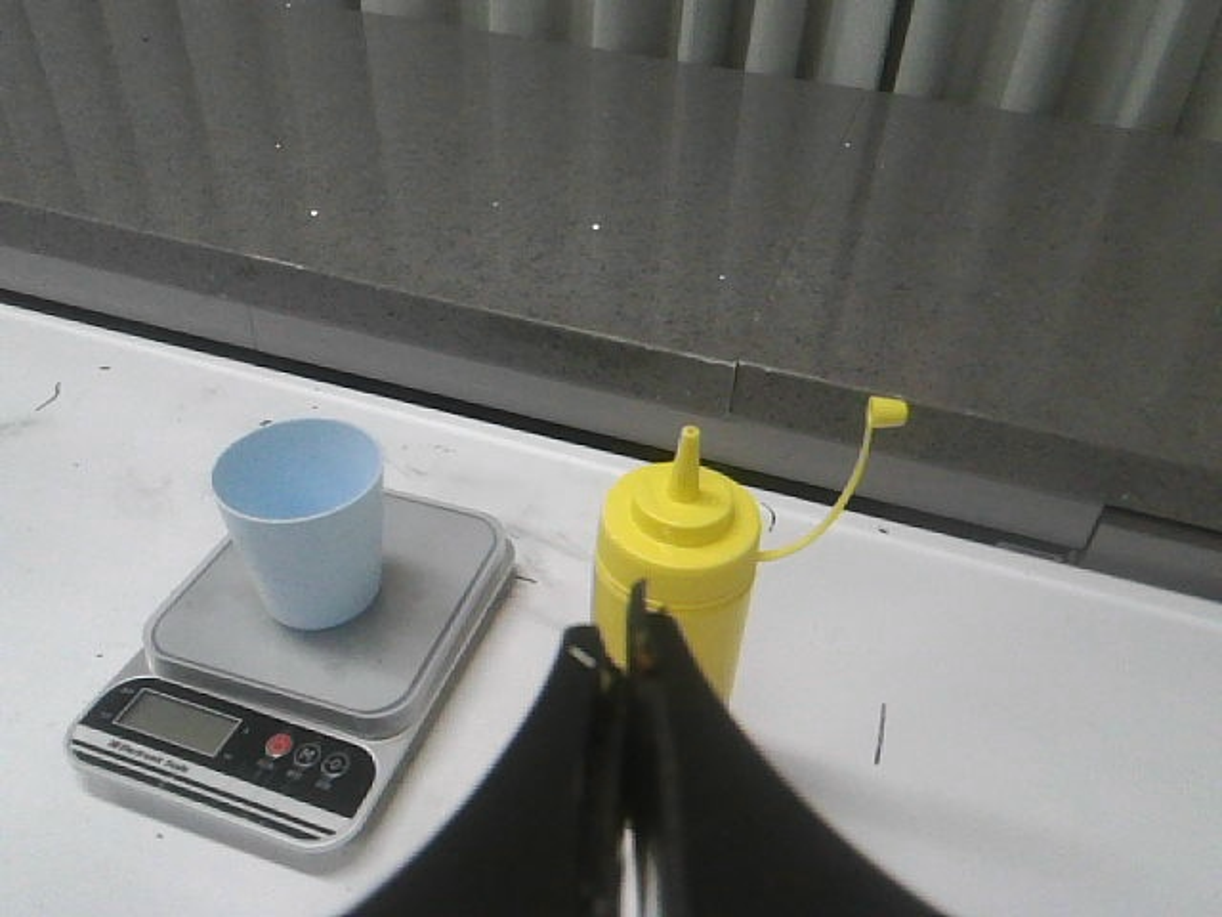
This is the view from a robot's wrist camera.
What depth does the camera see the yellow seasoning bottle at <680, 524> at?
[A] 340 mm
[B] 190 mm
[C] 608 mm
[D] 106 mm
A
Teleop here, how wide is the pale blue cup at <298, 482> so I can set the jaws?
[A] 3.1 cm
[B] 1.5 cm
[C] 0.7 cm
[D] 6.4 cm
D
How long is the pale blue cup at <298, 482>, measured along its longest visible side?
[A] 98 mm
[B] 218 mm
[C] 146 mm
A
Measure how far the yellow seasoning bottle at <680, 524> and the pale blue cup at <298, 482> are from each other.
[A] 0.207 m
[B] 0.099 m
A
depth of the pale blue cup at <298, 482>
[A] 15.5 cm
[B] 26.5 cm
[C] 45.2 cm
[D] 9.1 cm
C
